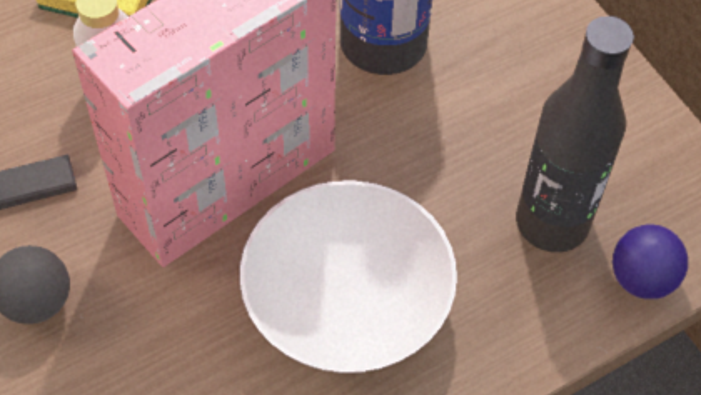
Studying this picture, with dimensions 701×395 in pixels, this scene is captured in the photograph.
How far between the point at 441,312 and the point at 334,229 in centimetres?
11.6

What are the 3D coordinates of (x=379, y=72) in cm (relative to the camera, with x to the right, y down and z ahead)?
(2.5, -10.5, 105.7)

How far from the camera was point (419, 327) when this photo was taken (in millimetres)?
913

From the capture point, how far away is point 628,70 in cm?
106.8

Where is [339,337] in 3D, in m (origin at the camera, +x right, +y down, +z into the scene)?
(-0.008, 0.103, 0.927)

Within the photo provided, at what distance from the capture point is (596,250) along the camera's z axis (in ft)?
3.196

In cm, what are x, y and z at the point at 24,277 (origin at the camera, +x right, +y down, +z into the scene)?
(-22.7, 5.6, 89.1)

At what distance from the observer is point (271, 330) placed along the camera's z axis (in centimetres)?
90.0

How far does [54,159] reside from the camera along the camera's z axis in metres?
0.995

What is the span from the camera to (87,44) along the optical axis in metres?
0.810

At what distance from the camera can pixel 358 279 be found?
37.52 inches

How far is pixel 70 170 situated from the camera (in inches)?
39.00

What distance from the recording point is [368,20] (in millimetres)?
1005
